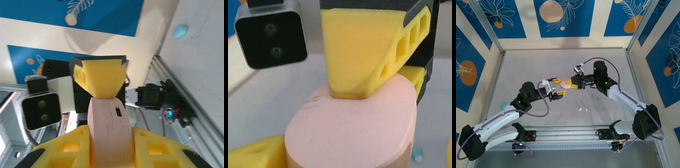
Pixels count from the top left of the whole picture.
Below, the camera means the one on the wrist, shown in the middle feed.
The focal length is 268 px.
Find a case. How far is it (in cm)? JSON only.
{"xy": [352, 137], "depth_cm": 8.0}
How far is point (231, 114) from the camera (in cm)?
62.8
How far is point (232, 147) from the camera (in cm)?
53.0
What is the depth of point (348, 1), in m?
0.115
